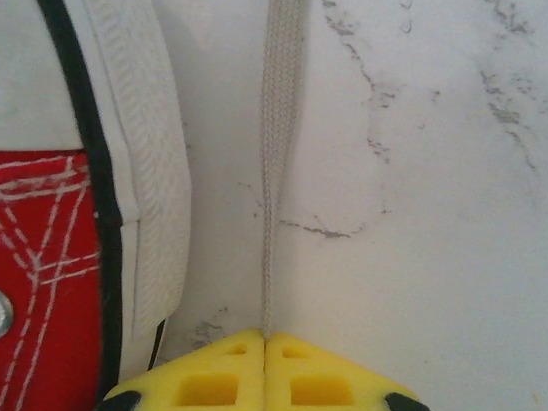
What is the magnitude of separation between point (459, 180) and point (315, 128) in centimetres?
3.4

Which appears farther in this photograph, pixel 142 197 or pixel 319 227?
pixel 319 227

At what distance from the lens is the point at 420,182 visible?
0.09 m

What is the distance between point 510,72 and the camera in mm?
86

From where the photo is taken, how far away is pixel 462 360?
9.1 cm

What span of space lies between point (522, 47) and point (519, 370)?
0.234 feet

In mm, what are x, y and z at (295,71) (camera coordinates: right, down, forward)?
(5, -31, 90)

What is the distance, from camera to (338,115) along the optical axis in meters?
0.09

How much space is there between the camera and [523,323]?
0.09 metres

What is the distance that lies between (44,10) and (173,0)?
44mm

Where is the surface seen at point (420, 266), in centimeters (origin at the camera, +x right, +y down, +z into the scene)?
(3.3, 1.4, 9.0)

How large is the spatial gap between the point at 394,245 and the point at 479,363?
33 millimetres

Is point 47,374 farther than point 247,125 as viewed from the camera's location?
No

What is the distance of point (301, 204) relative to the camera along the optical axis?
0.09m

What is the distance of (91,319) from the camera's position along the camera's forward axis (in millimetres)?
62

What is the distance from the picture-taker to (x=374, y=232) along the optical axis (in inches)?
3.58

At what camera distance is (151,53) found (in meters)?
0.07

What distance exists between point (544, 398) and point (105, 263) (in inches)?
3.83

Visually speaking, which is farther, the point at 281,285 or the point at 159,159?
the point at 281,285

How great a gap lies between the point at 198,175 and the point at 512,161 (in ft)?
0.23

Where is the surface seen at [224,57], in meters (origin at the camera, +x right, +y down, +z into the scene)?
(-0.012, -0.035, 0.092)
